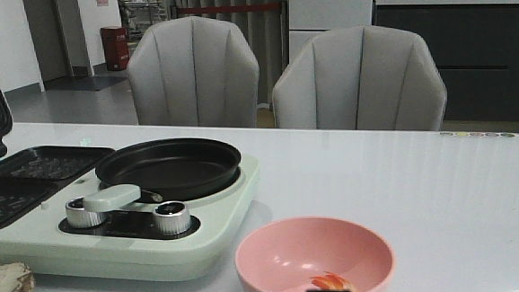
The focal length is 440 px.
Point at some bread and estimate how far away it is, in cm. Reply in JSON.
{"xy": [16, 279], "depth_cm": 35.7}
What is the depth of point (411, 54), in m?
1.22
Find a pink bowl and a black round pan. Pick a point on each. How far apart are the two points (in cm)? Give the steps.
Pink bowl: pixel (290, 251), depth ≈ 42.2 cm
Black round pan: pixel (178, 169), depth ≈ 55.6 cm
Offset across the image ≈ 16.5 cm
Depth offset = 55.6 − 42.2 = 13.4 cm
Distance = √(offset across the image² + depth offset²) = √(16.5² + 13.4²) = 21.3 cm
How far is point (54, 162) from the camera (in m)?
0.59
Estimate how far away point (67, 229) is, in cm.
40.6
